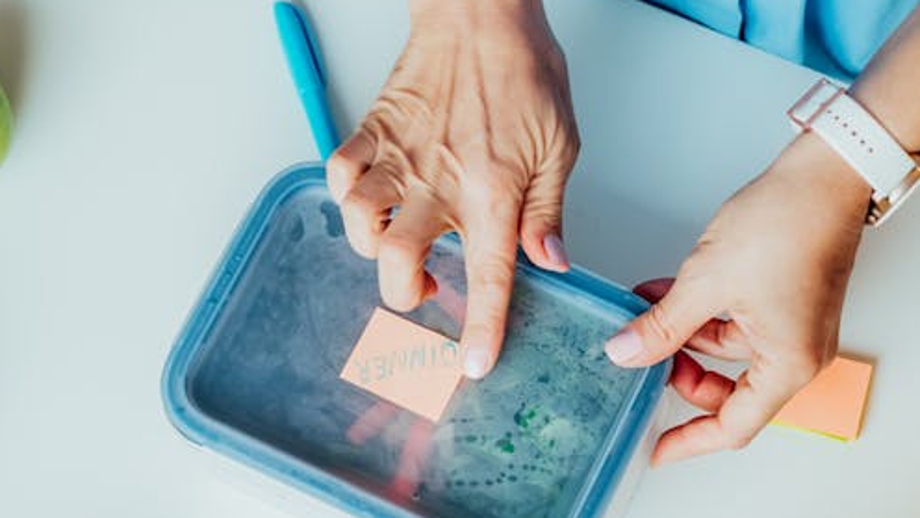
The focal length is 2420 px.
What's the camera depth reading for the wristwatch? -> about 104.6 cm
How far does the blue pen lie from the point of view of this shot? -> about 112.4 cm
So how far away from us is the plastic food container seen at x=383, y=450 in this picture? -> about 101.0 cm
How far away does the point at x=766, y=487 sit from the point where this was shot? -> about 105.9 cm
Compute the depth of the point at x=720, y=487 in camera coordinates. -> about 105.9 cm
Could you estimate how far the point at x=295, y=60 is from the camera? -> about 112.8 cm
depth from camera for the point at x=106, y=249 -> about 110.8 cm
